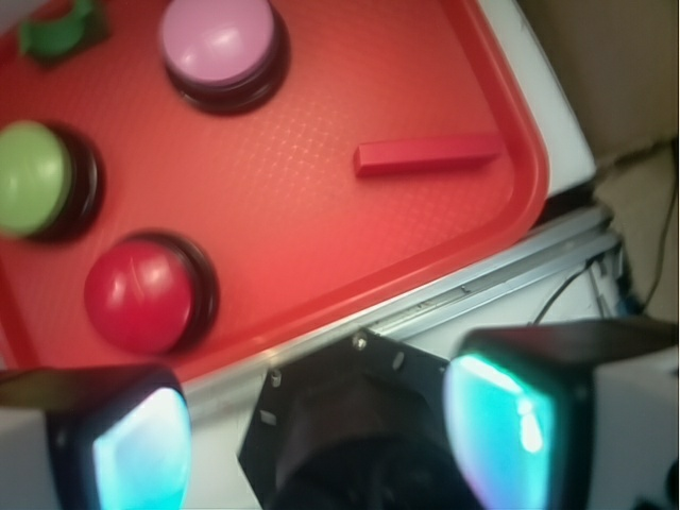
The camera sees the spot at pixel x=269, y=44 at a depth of 0.22 metres.
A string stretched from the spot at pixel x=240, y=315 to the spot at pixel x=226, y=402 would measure 0.06 metres.
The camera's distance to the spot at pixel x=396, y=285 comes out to 0.24 metres.
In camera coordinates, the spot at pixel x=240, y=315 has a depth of 0.25 metres.
